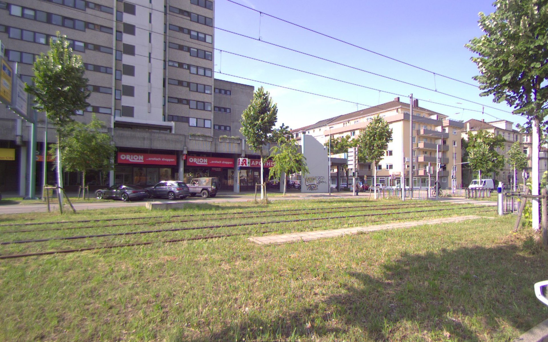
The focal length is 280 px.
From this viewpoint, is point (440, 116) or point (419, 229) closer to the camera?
point (419, 229)

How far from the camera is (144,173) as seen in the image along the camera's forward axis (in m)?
36.4

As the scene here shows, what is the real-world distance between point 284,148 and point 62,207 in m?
23.8

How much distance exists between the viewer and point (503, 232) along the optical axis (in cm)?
668

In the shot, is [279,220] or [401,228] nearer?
[401,228]

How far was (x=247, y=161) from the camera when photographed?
124 ft

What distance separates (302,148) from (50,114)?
3269cm

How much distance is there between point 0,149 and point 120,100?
1519cm

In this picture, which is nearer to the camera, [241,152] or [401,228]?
[401,228]

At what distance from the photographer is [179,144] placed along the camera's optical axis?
1255 inches

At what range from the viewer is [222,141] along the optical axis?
34.5 m

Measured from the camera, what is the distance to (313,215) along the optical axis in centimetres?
1094

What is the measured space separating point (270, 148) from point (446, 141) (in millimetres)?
47492

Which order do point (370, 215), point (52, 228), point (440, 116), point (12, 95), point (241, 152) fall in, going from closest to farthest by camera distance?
point (52, 228) < point (370, 215) < point (12, 95) < point (241, 152) < point (440, 116)

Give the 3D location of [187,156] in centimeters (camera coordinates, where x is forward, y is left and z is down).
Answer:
(3373, 1069, -190)

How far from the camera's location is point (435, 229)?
722 cm

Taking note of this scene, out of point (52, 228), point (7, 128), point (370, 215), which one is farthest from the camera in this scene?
point (7, 128)

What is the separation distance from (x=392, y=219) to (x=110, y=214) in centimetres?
1010

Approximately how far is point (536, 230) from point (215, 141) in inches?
1229

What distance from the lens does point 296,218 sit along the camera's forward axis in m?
9.90

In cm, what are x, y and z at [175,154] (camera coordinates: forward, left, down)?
(3594, 1285, -231)

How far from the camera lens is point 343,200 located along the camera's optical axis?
18066 mm

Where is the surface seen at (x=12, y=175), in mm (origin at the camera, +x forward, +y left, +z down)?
(29976, 28063, 225)
